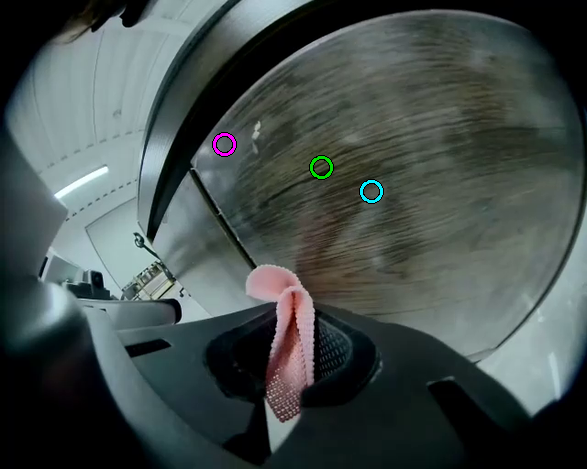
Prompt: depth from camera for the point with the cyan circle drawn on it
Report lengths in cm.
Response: Approximately 6.4 cm

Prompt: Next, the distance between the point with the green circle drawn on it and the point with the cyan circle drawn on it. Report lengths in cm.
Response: Approximately 2.9 cm

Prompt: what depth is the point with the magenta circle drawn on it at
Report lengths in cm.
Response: Approximately 8.0 cm

